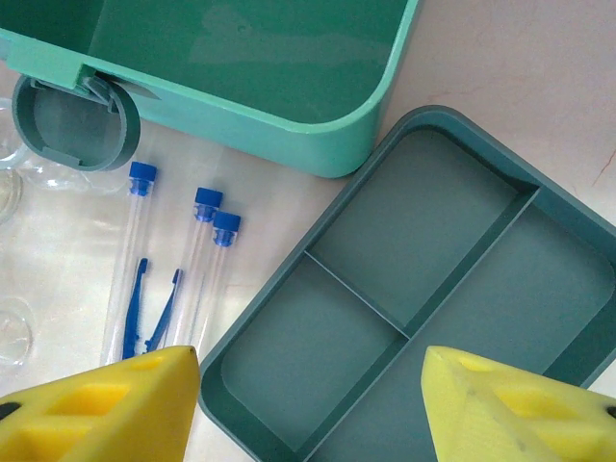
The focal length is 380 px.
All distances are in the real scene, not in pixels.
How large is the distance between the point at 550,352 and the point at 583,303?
3.3cm

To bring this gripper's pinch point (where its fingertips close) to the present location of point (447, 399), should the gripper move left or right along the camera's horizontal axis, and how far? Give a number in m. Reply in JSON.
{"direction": "right", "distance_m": 0.028}

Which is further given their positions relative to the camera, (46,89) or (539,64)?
(539,64)

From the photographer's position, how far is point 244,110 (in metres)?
0.107

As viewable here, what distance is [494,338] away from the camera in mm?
212

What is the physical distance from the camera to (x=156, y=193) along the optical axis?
9.67 inches

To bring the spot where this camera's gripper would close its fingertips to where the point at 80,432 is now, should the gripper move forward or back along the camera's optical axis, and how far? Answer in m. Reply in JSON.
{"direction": "back", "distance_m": 0.036}

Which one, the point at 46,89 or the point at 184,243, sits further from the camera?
the point at 184,243

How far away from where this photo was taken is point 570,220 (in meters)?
0.198

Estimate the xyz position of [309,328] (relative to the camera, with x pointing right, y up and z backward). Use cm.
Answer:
(0.2, -5.9, -22.8)

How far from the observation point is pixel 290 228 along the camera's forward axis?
0.233m

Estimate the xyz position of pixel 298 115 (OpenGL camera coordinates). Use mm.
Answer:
(-4, 71, -233)

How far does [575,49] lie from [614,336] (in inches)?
6.18

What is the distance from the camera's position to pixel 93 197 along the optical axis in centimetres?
25.2

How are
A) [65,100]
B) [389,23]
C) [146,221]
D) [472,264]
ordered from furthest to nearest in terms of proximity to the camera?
[146,221] → [389,23] → [472,264] → [65,100]

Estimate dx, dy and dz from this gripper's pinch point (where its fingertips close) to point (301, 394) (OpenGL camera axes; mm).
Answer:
(-4, -65, -133)

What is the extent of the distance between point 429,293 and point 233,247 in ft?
0.396

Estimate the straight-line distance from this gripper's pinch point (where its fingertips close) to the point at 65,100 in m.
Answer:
0.130

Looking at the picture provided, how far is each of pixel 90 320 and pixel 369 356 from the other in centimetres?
18.3

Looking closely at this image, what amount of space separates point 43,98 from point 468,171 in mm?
207

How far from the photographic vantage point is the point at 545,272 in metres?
0.209

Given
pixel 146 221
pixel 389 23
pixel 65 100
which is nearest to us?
pixel 65 100

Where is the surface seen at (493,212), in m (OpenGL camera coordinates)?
(0.107, 0.011, -0.215)

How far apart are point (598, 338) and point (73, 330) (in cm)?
31.3

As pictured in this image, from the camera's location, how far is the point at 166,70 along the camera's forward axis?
246 millimetres

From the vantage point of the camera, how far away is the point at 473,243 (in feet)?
0.708

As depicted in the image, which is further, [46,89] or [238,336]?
[238,336]
